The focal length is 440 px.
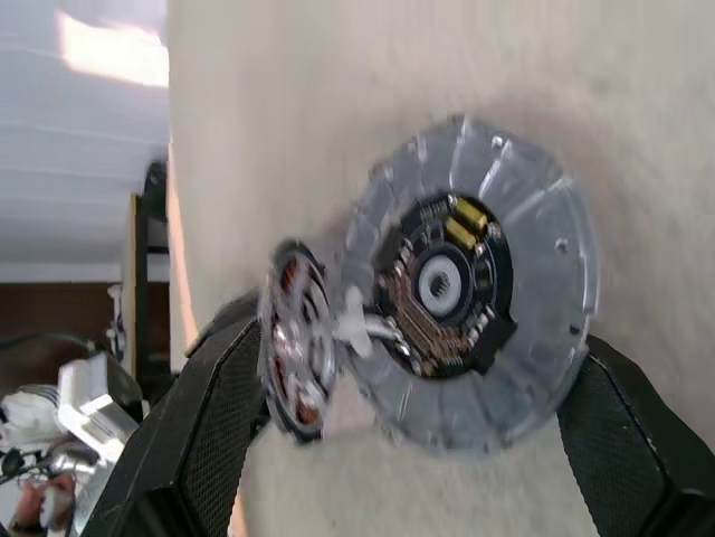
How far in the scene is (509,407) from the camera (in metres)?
0.089

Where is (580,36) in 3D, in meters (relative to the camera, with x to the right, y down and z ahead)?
(0.055, -0.056, 0.106)

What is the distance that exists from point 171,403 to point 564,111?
110 mm

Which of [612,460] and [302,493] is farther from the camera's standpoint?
[302,493]

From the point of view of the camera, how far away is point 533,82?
4.62 inches

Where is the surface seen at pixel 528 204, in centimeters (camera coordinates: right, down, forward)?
(3.6, -1.3, 8.9)

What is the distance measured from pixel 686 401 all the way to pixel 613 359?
27 mm

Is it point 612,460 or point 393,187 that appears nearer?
point 612,460

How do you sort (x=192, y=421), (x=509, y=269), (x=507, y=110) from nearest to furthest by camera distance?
1. (x=192, y=421)
2. (x=509, y=269)
3. (x=507, y=110)

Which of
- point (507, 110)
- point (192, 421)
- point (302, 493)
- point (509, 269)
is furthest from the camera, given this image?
point (302, 493)

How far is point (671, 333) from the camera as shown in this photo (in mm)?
91

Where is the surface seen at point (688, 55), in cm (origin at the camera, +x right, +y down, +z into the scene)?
(6.7, -4.3, 8.7)

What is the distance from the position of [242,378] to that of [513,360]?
0.055m

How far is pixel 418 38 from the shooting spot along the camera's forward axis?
16.4 cm

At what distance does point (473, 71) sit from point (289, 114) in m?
0.154

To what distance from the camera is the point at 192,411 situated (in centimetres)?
7.0

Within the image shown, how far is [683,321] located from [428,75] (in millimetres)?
113

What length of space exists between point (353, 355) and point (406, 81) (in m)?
0.109

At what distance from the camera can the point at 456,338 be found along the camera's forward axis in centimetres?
10.1

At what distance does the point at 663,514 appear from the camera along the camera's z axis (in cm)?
6.2

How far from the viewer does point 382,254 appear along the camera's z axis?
0.121m

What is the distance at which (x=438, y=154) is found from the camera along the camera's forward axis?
10.8 cm

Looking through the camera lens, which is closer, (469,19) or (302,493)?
(469,19)
